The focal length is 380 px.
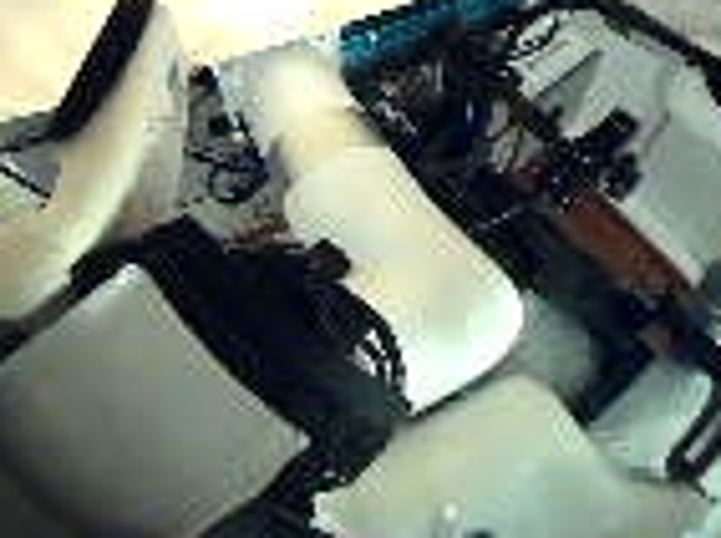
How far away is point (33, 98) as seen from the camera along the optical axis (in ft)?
0.756

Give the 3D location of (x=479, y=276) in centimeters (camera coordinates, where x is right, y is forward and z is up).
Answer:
(6.6, 24.2, -0.9)

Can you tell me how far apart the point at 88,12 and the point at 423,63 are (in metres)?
0.401

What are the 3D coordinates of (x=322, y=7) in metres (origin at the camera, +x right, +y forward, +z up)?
(-0.029, 0.264, 0.202)

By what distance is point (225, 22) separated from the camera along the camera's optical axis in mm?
239

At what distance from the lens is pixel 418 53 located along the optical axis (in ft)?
1.456

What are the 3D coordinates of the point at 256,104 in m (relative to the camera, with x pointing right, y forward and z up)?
(-0.087, 0.301, 0.129)

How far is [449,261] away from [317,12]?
0.214 metres

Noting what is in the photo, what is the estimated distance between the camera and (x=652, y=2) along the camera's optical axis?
0.342 metres

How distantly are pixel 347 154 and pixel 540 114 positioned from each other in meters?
0.251

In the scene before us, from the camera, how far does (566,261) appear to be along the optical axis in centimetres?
79.3

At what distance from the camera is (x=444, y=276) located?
0.783 ft

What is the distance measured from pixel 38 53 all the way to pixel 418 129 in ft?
2.171

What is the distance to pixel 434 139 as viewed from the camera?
0.757 meters

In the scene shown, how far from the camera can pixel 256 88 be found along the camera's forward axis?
0.300 meters

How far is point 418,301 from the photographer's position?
0.770 ft

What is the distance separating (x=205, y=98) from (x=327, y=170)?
339 millimetres
